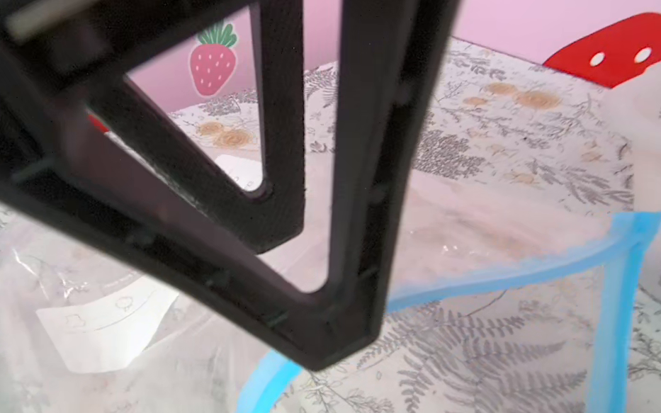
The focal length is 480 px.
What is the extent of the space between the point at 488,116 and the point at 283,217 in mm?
423

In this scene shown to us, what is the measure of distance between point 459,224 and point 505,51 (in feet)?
1.279

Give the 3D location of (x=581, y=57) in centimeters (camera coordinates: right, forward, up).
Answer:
(26.7, 59.8, 15.3)

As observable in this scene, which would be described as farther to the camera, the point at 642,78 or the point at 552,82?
the point at 552,82

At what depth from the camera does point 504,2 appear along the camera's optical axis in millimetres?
659

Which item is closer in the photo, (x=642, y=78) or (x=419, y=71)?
(x=419, y=71)

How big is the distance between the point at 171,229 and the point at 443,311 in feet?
0.878

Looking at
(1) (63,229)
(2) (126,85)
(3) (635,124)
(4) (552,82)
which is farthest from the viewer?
(4) (552,82)

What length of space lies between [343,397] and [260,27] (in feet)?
0.663

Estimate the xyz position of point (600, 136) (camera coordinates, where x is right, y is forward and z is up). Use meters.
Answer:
(0.222, 0.462, 0.055)

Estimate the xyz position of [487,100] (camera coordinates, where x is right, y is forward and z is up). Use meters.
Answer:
(0.153, 0.531, 0.100)

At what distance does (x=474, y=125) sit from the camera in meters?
0.492

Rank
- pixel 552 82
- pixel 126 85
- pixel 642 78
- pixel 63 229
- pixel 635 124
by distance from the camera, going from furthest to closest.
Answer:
pixel 552 82
pixel 642 78
pixel 635 124
pixel 126 85
pixel 63 229

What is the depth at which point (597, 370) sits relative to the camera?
0.271m

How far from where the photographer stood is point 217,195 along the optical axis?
0.369 ft

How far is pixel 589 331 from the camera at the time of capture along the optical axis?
0.292 meters

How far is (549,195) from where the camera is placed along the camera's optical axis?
395 millimetres

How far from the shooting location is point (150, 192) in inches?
2.26

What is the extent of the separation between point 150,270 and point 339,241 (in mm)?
30

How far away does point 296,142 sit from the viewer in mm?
116

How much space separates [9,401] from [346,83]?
0.948 feet

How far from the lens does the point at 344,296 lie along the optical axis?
0.270 ft
